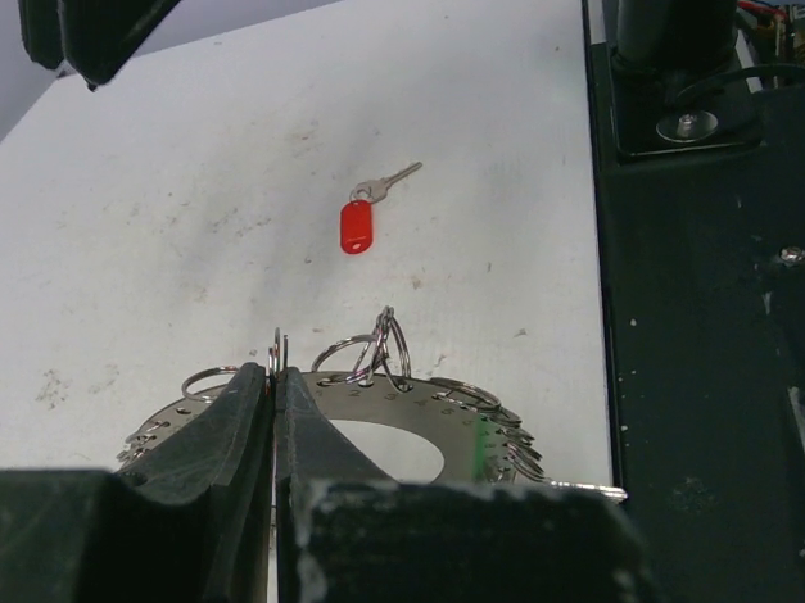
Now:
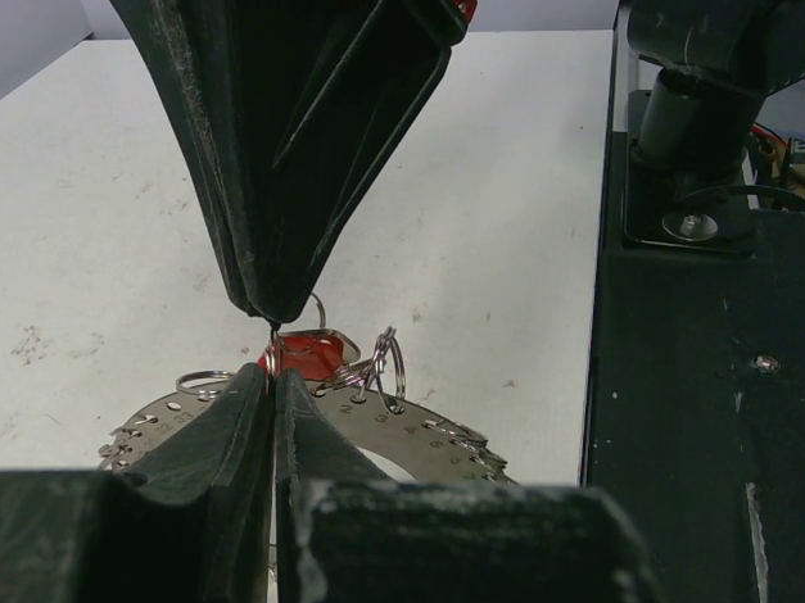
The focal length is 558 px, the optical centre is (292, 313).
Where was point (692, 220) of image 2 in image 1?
[688, 119]
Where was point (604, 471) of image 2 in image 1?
[633, 404]
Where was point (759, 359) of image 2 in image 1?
[784, 253]
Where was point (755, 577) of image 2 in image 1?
out of view
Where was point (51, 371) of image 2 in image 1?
[75, 410]
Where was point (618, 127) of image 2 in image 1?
[596, 39]
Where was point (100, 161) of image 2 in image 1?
[89, 194]
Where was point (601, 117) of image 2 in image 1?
[577, 31]
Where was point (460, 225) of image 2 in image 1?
[446, 179]
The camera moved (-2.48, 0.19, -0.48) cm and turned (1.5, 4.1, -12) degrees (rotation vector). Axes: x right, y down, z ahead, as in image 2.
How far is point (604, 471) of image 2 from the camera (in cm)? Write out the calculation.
In image 1: (633, 404)
Lens distortion: small
With the camera's turn undone = (633, 404) rotated by (-1.5, -4.1, 12) degrees = (556, 478)
Parallax in x = 556 - 604 = -48 px
Pixels from centre = 556 - 292 = 264 px
Depth = (focal length × move right - pixels from centre × move ahead) / parallax = (558 × (-2.48) - 264 × (-0.48)) / (-48) = (-1383.84 - (-126.72)) / (-48) = -1257.12 / (-48) = 26.2 cm
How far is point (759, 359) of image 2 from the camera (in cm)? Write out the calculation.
In image 1: (784, 253)
Lens distortion: too large to triangulate
Depth by eye ≈ 28.5 cm
